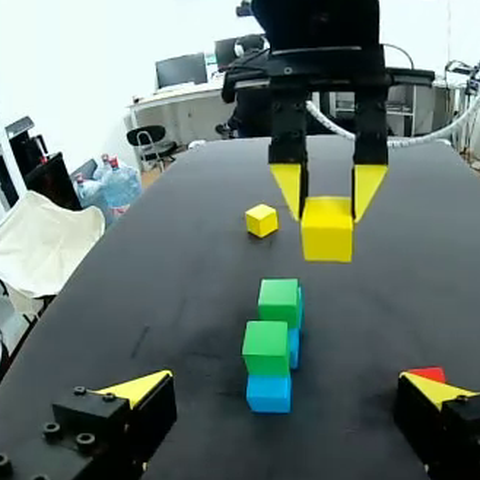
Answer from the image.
Prompt: Is the width of the yellow cube at (326, 218) smaller than 2.5 inches?
A: No B: Yes
Response: B: Yes

Prompt: is the green cube at (264, 352) narrow enough for a gripper opening of 0.5 inches?
A: Yes B: No
Response: B: No

Prompt: From the yellow cube at (326, 218), is the green cube at (264, 352) down or up in the frame?
A: down B: up
Response: A: down

Prompt: In the image, should the blue cube at (267, 390) move up or down to reach the yellow cube at (326, 218)?
A: down B: up
Response: B: up

